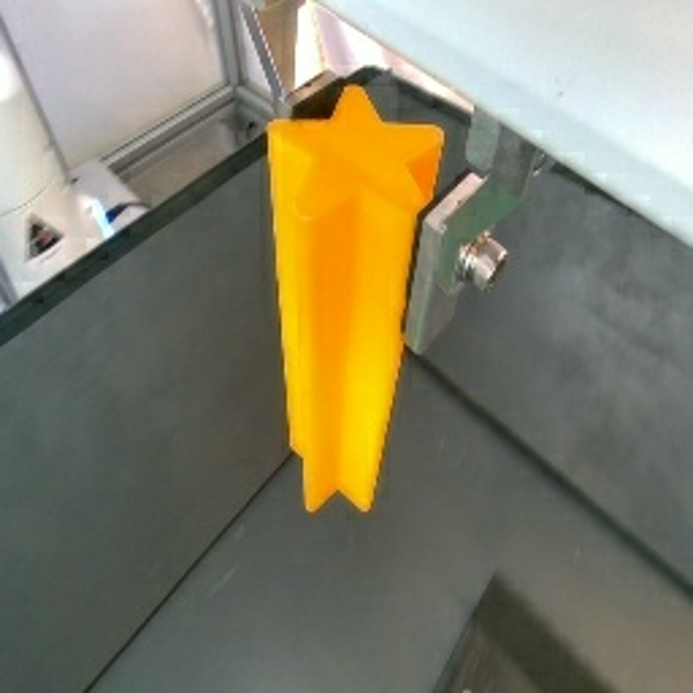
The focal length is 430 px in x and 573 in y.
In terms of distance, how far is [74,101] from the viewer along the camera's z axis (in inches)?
29.87

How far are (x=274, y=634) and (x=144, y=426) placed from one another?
0.585 feet

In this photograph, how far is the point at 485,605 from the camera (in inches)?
14.11

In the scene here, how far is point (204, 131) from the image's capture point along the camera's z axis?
88.0 cm

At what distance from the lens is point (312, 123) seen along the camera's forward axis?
0.434 ft

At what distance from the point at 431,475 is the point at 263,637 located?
0.199 metres

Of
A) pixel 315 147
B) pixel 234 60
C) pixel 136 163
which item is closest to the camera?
pixel 315 147

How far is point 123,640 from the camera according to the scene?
36.1 centimetres

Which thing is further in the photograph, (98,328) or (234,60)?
(234,60)

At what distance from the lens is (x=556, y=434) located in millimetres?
427

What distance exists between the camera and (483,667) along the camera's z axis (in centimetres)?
34.8

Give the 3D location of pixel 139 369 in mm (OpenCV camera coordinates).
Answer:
(-174, 13, 369)

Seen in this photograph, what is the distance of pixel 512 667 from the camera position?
347mm

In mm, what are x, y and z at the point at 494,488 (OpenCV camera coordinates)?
(159, 106, 431)

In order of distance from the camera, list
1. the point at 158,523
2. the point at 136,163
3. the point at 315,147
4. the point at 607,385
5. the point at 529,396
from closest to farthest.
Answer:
the point at 315,147 < the point at 158,523 < the point at 607,385 < the point at 529,396 < the point at 136,163

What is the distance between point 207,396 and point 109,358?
8.7cm

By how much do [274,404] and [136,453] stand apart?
13.3 centimetres

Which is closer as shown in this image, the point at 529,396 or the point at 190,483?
the point at 190,483

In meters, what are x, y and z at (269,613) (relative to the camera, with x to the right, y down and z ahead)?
(-0.062, 0.177, 0.378)

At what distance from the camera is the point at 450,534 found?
40.9cm

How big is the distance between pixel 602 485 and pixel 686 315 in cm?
13.9

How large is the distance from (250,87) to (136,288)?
628 mm

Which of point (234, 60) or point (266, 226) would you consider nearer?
point (266, 226)
